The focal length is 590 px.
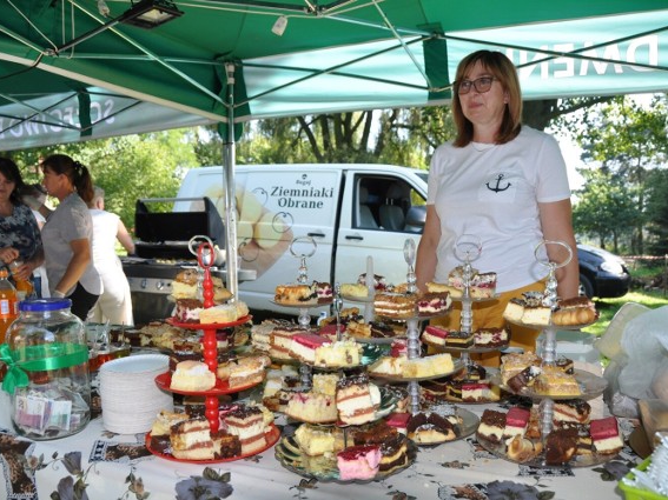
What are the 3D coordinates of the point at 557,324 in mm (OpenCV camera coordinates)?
(660, 219, 1710)

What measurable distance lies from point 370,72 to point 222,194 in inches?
178

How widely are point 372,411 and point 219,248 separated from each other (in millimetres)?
6305

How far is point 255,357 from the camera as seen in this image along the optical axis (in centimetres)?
192

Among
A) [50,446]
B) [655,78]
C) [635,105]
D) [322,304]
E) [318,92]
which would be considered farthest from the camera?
[635,105]

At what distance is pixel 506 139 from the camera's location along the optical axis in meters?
2.58

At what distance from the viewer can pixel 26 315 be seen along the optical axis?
6.89ft

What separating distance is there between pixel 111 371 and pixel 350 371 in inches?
31.8

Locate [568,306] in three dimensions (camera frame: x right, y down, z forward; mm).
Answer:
(704, 170, 1740)

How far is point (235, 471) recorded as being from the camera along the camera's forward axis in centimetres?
156

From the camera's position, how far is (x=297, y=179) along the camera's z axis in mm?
8142

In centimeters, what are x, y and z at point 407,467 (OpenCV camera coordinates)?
(19, 55, 148)

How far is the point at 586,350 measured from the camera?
2.10 m

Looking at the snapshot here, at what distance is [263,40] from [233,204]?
157 cm

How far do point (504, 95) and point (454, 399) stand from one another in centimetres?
133

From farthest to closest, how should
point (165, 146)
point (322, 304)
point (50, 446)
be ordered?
point (165, 146), point (322, 304), point (50, 446)

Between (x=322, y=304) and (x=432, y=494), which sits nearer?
(x=432, y=494)

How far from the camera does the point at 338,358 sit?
164cm

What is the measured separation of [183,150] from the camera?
25.5 metres

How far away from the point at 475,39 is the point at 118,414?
3.64 meters

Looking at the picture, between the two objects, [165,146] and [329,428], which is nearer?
[329,428]

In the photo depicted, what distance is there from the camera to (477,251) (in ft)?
8.24

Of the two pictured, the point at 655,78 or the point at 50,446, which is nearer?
the point at 50,446
